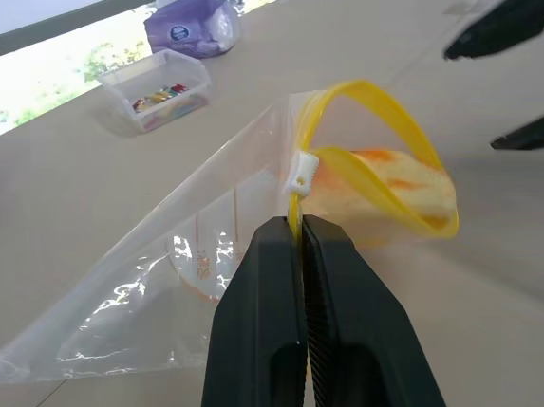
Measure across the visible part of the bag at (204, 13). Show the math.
Actual size ≈ 11.2 cm
Edge pixels: (154, 13), (236, 13)
Size in the image = 236 - 154 = 82 px
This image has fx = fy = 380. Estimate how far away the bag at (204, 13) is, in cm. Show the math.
Depth = focal length * actual size / size in the image = 380 * 11.2 / 82 = 51.9 cm
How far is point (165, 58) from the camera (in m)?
0.44
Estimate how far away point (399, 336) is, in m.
0.06
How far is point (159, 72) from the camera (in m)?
0.45
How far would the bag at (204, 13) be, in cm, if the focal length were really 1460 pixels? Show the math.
Depth = focal length * actual size / size in the image = 1460 * 11.2 / 82 = 199.4 cm
